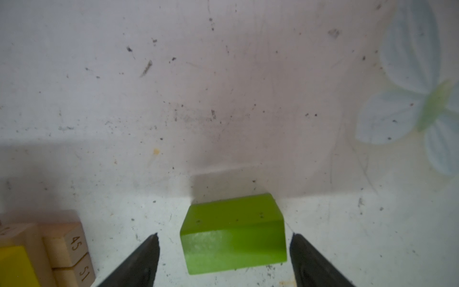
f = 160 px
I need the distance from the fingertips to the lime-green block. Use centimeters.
1.0 centimeters

